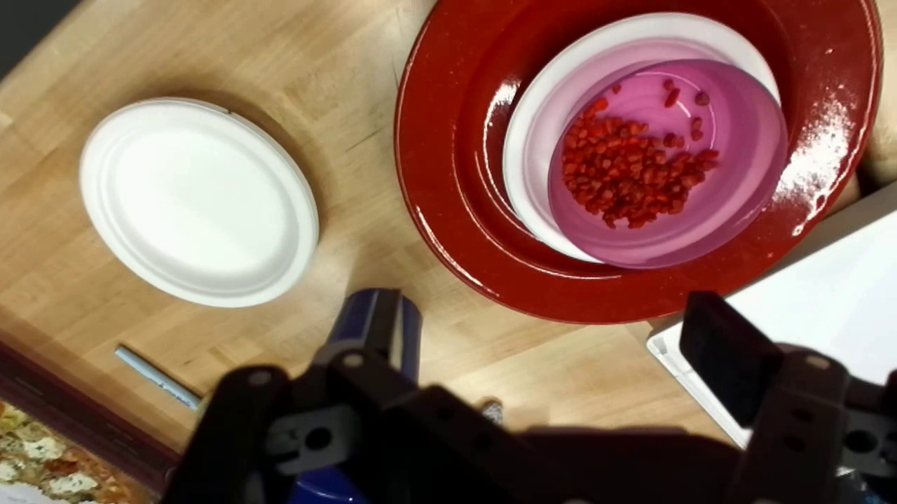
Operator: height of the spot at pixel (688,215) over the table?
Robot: Its height is 2.1 centimetres.
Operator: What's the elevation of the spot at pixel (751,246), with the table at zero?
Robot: Its height is 2.0 centimetres.
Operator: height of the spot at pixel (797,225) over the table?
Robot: It's 2.3 centimetres up.
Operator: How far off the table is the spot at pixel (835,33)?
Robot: It's 1.9 centimetres up.
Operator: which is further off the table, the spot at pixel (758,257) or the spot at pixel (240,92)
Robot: It's the spot at pixel (758,257).
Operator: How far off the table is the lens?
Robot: It's 30.2 centimetres up.
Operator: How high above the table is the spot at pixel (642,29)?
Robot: Its height is 1.8 centimetres.
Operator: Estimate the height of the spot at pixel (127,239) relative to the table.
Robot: Its height is 1.8 centimetres.
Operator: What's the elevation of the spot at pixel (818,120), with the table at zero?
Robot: It's 1.8 centimetres up.
